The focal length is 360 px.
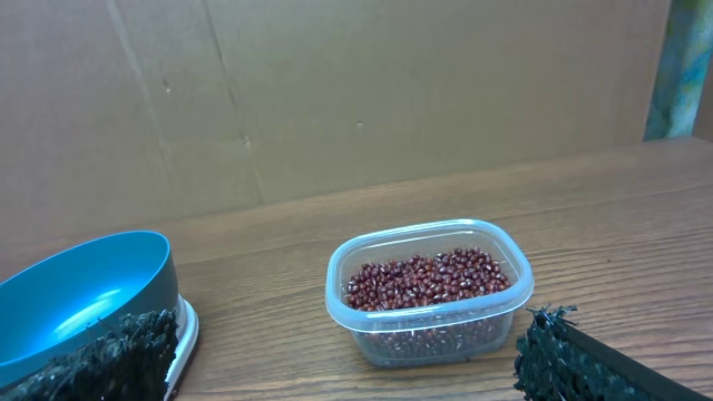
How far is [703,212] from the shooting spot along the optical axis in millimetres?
408

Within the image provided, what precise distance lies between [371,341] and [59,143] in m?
0.643

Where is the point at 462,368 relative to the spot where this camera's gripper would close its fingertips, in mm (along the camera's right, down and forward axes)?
(87, 99, 190)

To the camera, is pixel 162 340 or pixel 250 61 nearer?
pixel 162 340

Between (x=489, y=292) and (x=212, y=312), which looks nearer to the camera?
(x=489, y=292)

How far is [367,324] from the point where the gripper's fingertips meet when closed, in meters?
0.172

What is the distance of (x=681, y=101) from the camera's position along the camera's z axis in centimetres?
59.2

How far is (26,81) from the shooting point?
0.565 meters

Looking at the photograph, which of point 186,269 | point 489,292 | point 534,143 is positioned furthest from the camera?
point 534,143

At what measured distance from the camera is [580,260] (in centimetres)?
37.3

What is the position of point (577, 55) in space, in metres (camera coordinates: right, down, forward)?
(0.351, -0.225, 0.561)

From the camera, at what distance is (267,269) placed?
46.4cm

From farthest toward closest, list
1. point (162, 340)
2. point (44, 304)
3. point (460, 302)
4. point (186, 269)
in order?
point (186, 269) → point (44, 304) → point (460, 302) → point (162, 340)

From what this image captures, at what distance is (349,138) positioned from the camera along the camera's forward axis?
61.3 cm

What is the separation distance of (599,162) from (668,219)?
188mm

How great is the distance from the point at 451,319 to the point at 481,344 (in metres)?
0.052

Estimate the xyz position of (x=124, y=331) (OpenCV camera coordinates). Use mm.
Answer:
(-49, 28, 76)

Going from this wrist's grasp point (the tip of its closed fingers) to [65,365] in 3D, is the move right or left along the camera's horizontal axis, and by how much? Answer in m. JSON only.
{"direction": "left", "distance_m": 0.050}

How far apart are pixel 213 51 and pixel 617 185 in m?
0.620

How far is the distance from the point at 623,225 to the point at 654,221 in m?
0.034

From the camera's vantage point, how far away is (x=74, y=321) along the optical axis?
358 millimetres

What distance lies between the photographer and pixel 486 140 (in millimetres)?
618

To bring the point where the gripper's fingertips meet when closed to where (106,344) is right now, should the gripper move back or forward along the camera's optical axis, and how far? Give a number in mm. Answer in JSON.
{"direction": "back", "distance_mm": 24}

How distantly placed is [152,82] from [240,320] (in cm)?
41.5

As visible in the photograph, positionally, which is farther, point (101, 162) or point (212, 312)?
point (101, 162)

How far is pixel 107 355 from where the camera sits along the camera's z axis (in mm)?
69

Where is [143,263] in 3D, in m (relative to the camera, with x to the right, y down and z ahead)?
(-0.225, 0.069, 0.384)
